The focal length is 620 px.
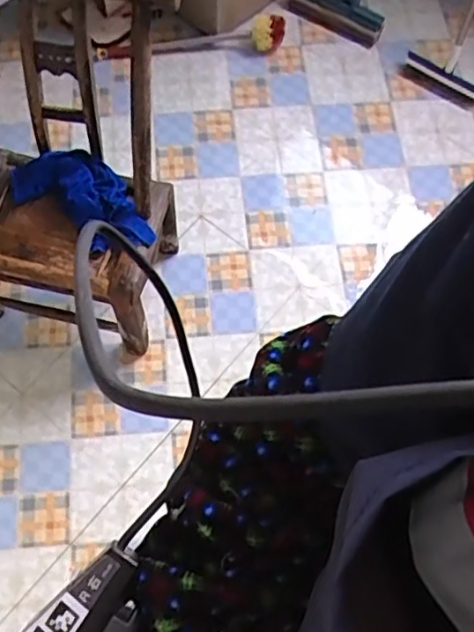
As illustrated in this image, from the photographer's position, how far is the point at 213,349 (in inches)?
55.48

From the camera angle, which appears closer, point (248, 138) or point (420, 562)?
point (420, 562)

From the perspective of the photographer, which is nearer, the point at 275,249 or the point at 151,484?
the point at 151,484

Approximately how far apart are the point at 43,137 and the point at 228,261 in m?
0.493

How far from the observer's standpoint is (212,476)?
316 mm

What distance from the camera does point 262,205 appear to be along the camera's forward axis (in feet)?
5.039

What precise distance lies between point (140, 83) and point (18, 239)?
378 mm

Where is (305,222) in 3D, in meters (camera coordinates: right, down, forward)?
(0.159, -0.220, 1.481)

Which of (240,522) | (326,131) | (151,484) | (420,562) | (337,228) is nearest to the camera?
(420,562)

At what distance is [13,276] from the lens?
114.7cm

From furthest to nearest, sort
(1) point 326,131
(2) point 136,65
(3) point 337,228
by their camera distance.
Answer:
(1) point 326,131
(3) point 337,228
(2) point 136,65

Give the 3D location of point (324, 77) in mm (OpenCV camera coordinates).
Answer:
(231, -633, 1685)

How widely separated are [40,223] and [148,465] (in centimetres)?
53.1

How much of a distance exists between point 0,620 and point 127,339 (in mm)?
585

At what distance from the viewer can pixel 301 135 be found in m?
1.612

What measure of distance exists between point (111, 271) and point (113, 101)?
752 mm

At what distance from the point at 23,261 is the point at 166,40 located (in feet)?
2.943

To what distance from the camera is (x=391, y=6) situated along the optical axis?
68.37 inches

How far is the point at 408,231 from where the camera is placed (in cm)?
150.4

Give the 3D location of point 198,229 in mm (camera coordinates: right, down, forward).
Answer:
(-92, -205, 1479)

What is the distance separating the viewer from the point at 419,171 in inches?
60.07

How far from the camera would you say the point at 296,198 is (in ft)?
5.042

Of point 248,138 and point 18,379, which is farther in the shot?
point 248,138
